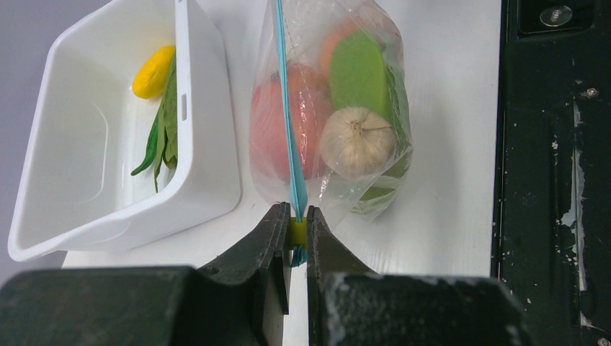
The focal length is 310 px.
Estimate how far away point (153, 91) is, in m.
0.602
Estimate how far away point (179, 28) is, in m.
0.419
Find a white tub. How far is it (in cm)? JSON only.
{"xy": [90, 208], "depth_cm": 52.1}
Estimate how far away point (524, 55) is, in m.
0.370
